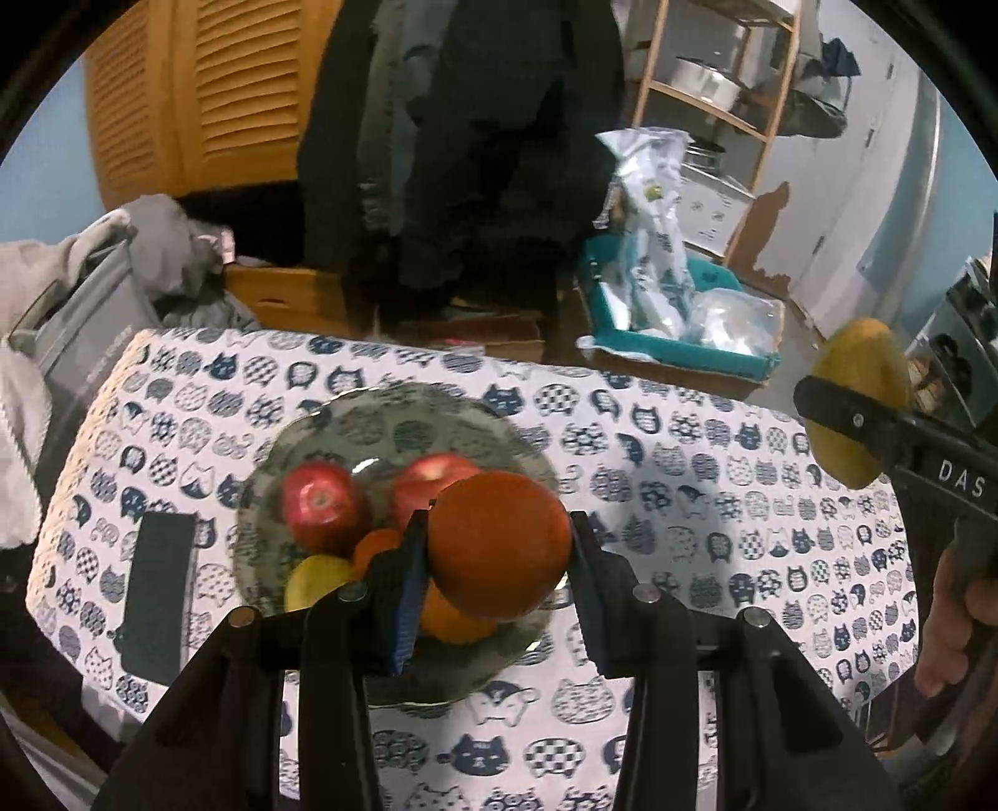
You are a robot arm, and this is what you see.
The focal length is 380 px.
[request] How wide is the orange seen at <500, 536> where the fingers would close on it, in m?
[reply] 0.038 m
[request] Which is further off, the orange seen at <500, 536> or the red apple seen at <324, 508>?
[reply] the red apple
